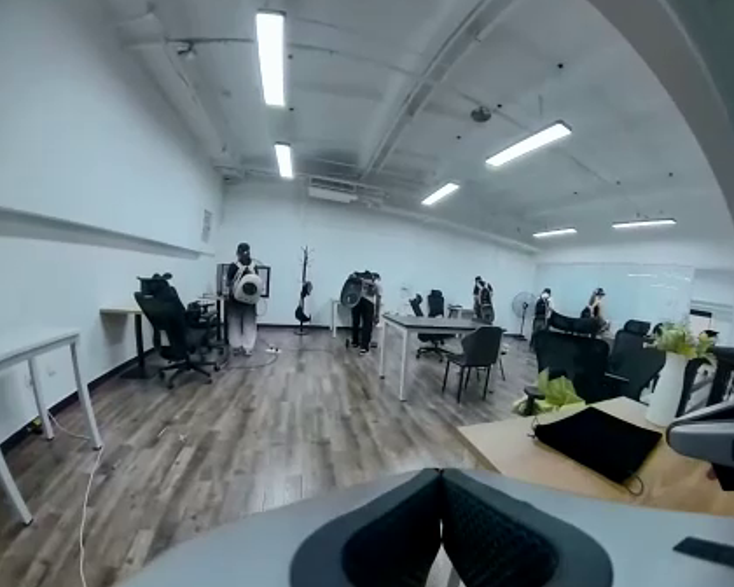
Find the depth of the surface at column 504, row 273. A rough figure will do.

20 ft

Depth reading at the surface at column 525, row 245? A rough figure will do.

19 ft

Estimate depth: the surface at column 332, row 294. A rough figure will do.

18 ft

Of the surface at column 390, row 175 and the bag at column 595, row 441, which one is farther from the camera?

the surface at column 390, row 175

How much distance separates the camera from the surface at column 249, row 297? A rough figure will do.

11 ft

